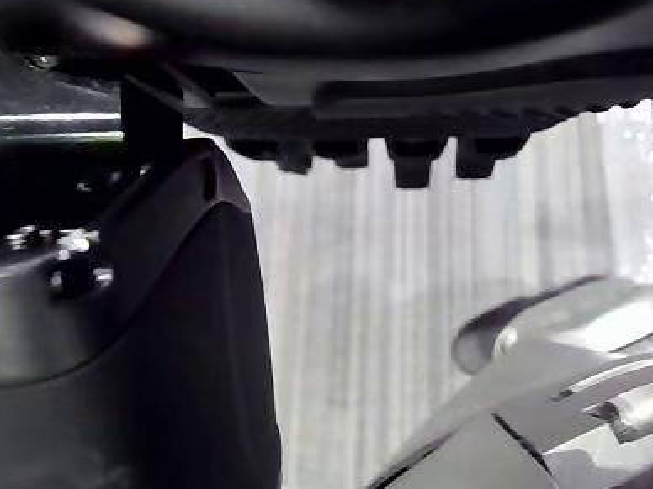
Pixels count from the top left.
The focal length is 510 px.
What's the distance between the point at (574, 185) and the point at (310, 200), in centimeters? Approx. 30.4 cm
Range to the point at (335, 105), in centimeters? Approx. 6.7 cm
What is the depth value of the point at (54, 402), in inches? Approx. 1.9 in
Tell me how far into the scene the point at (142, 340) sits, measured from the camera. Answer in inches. Approx. 2.1 in
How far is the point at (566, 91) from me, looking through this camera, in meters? Approx. 0.065 m
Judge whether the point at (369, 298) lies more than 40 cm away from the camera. Yes
